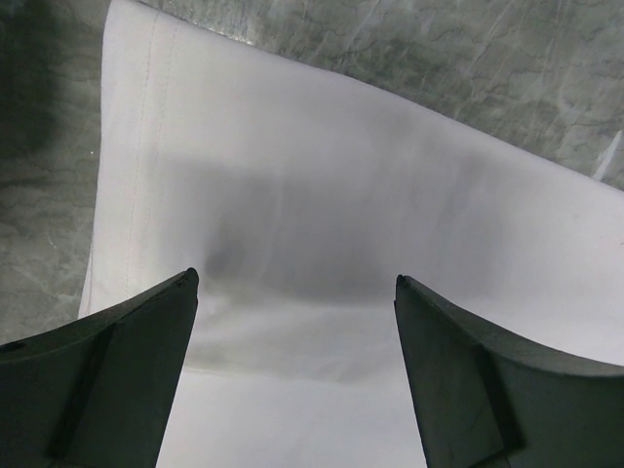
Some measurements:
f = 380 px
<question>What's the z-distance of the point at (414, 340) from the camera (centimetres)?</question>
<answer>around 12.2 cm</answer>
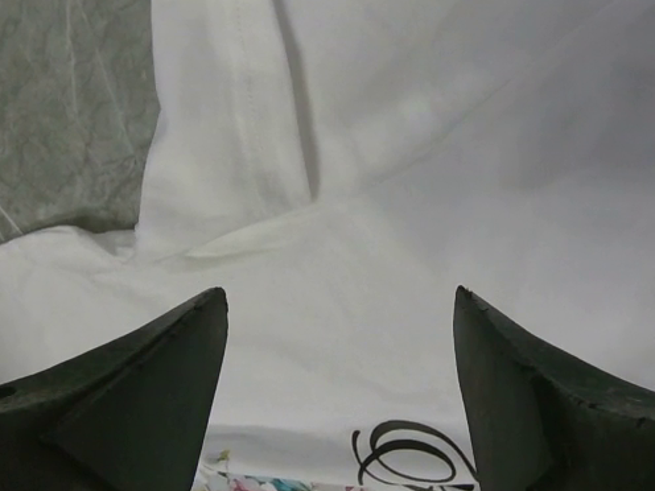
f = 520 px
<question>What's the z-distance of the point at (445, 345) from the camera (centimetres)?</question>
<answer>around 21.5 cm</answer>
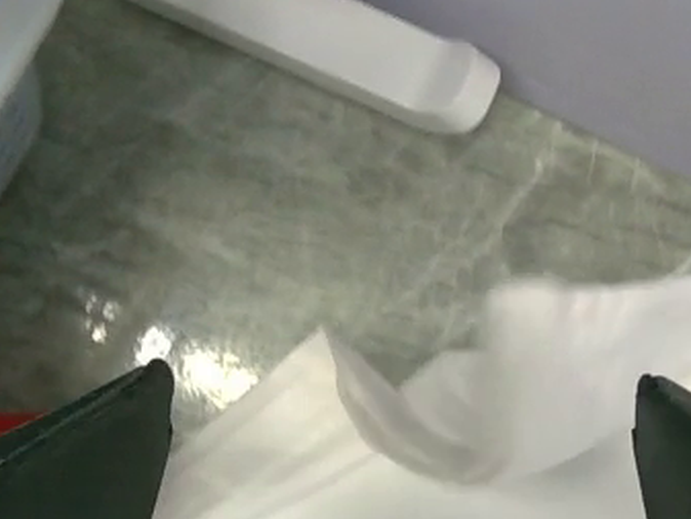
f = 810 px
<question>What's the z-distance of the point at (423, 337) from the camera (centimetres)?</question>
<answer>around 29.1 cm</answer>
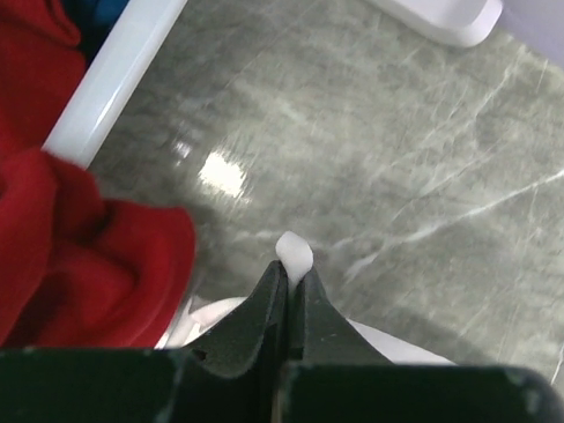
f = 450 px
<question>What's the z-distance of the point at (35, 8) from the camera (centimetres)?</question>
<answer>around 15.7 cm</answer>
